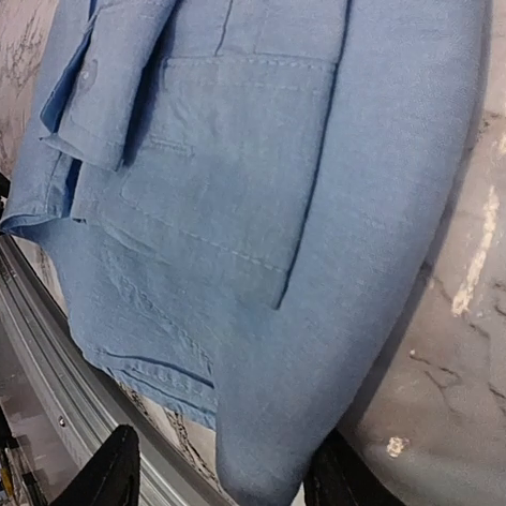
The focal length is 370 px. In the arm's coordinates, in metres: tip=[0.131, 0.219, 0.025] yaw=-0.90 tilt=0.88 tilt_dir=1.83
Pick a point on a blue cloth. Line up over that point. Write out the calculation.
Blue cloth: pixel (237, 165)
Spot straight below the gripper: (219, 440)
Gap right in the picture ≈ 0.002 m
Gap up in the picture ≈ 0.074 m
Picture right, in the arm's axes = (cos(yaw), sin(yaw)) = (cos(-0.90), sin(-0.90)) = (0.622, -0.783)
Picture up, in the arm's axes = (-sin(yaw), cos(yaw)) = (0.783, 0.622)
Move = gap right × picture right + gap up × picture up = 0.002 × (0.622, -0.783) + 0.074 × (0.783, 0.622) = (0.059, 0.044) m
Goal = tip + move = (0.131, 0.219) + (0.059, 0.044) = (0.190, 0.263) m
Length of the move = √(0.059² + 0.044²) = 0.074 m
Lined up already (within 0.02 m)? 0.074 ≥ 0.02, so no
